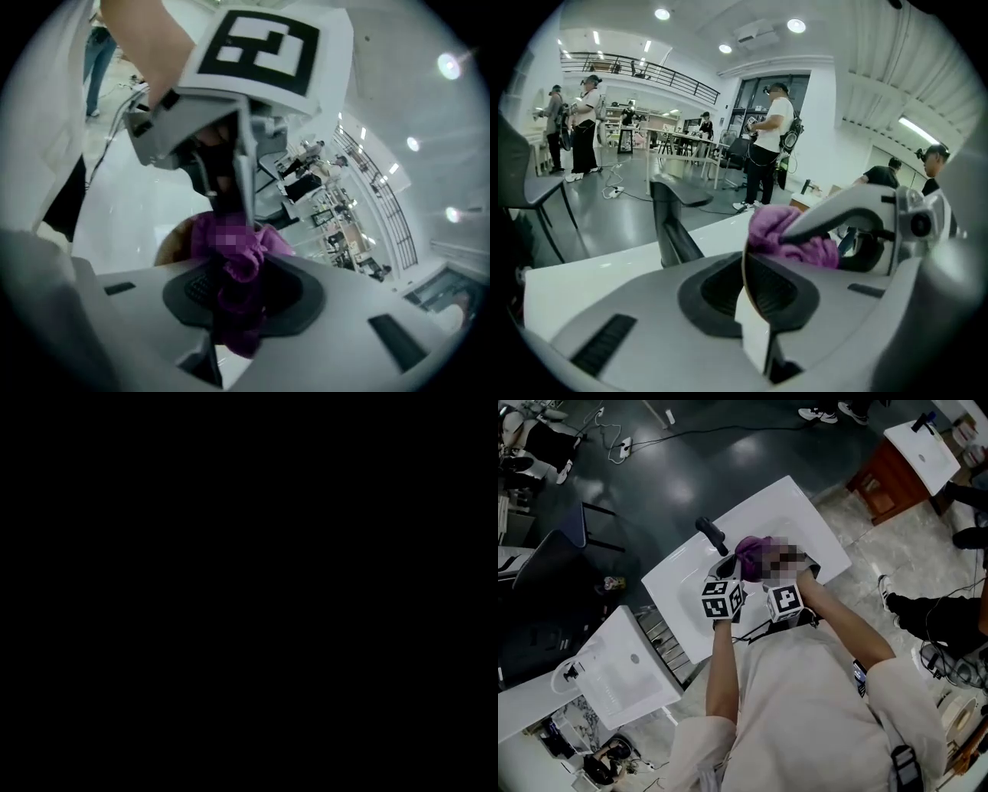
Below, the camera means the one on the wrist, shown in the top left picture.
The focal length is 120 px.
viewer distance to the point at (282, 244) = 0.3 ft
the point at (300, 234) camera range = 6.3 ft
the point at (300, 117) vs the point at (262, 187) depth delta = 2.4 ft
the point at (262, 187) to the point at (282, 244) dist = 4.0 ft
